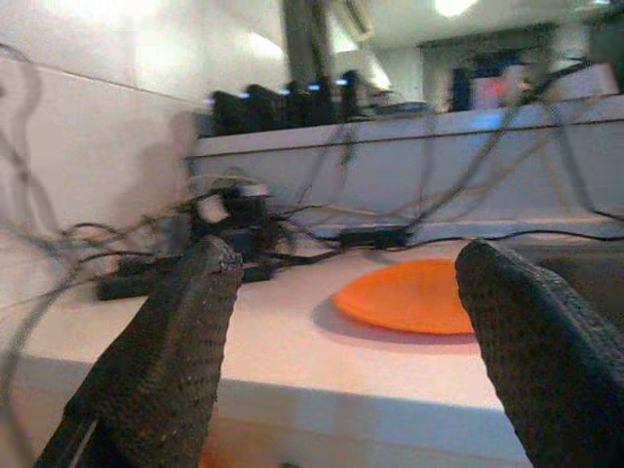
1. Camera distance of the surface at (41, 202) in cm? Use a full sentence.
Measured from the camera, the surface at (41, 202) is 57.4 cm away.
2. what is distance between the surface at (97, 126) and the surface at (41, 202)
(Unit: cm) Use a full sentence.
A straight line from the surface at (97, 126) to the surface at (41, 202) would be 17.8 cm long.
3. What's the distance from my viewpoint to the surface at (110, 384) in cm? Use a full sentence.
The surface at (110, 384) has a depth from the camera of 5.8 cm.
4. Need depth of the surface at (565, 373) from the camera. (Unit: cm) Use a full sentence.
The distance between the lens and the surface at (565, 373) is 6.3 cm.
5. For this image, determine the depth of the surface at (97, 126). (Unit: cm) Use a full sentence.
Relative to the camera, the surface at (97, 126) sits at a depth of 68.0 cm.
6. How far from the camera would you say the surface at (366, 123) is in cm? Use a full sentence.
From where the picture was taken, the surface at (366, 123) is about 74.6 cm away.
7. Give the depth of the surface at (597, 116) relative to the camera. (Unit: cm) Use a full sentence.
Relative to the camera, the surface at (597, 116) sits at a depth of 63.3 cm.
